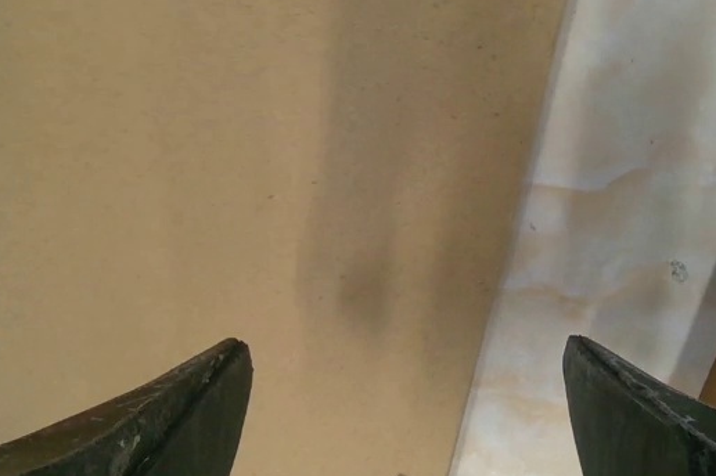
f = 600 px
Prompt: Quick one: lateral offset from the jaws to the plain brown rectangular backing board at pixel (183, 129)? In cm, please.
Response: Just about 6.5 cm left.

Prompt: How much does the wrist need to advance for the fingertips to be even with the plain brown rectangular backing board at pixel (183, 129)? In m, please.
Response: 0.060 m forward.

